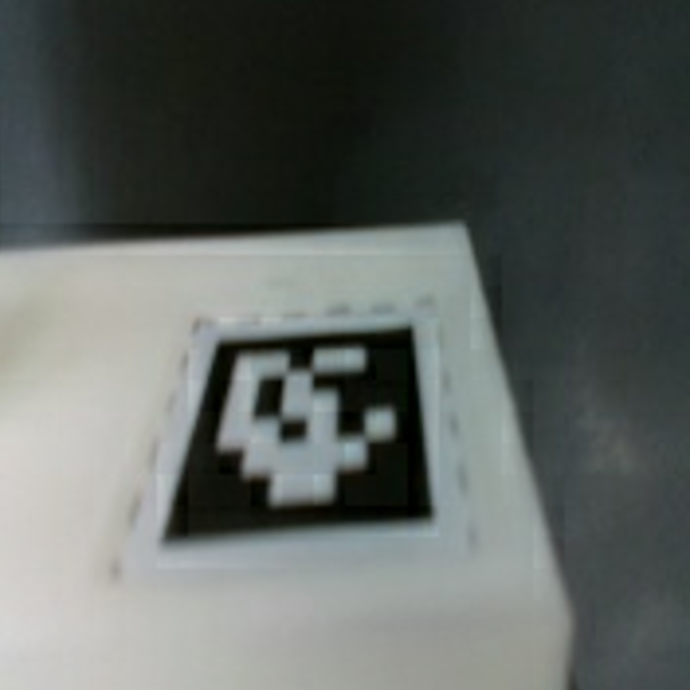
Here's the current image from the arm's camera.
Q1. Taking 0.3 m as the threshold, is pixel (x=582, y=276) beyond it from the camera? Yes or no?
A1. No.

Q2. What distance is there between pixel (x=648, y=150) and pixel (x=535, y=103)?
A2. Roughly 0.023 m.

Q3. how far is it pixel (x=684, y=21) to pixel (x=515, y=241)
A3. Roughly 0.038 m.

Q4. Please report the distance between the lens and pixel (x=684, y=21).
A4. Roughly 0.111 m.

Q5. In this photo, does pixel (x=499, y=72) lie less than 0.06 m from the point the shot was taken from? Yes or no?
A5. No.

Q6. Range to pixel (x=535, y=103)?
A6. Roughly 0.116 m.

Q7. distance camera pixel (x=515, y=241)
A7. Roughly 0.123 m.

